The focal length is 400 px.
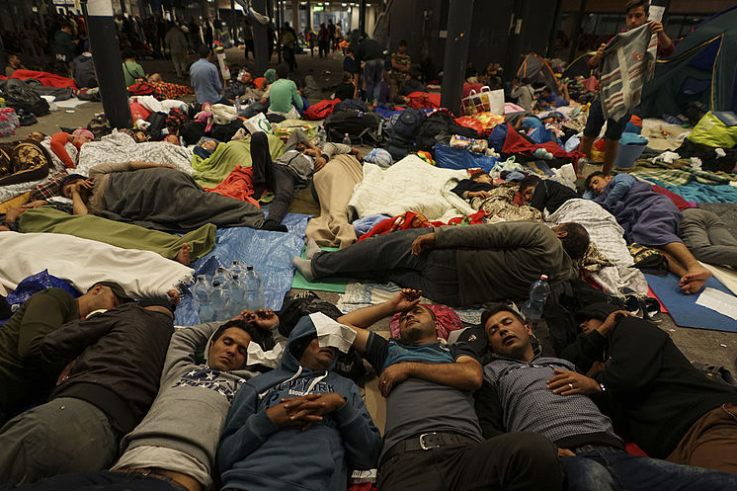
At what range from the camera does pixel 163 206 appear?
3.86 meters

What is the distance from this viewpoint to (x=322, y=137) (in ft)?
21.4

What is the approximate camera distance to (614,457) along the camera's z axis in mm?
1724

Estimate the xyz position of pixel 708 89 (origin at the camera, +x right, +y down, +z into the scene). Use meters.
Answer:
(6.39, -2.93, 7.60)

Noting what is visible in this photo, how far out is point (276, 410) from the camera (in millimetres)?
1782

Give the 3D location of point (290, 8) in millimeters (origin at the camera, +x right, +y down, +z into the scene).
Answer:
(-4801, -14676, 24788)

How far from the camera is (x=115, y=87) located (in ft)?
19.6

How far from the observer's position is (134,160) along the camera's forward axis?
491cm

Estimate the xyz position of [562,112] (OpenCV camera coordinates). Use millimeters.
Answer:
(3876, -2663, 8045)

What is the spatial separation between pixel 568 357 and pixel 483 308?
30.5 inches

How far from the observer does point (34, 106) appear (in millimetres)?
7499

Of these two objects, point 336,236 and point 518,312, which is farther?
point 336,236

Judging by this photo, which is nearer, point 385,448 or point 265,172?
point 385,448

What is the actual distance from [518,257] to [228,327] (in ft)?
6.92

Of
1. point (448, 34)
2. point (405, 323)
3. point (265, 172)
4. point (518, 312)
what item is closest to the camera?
point (405, 323)

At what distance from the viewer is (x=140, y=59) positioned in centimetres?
1621

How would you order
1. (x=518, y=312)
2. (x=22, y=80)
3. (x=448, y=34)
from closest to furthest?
(x=518, y=312)
(x=448, y=34)
(x=22, y=80)

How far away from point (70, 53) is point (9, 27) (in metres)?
5.71

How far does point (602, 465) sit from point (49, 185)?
4.91 meters

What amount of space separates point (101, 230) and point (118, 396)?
2043mm

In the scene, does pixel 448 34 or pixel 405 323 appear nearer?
pixel 405 323

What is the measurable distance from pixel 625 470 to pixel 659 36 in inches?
186

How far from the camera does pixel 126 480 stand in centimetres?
150
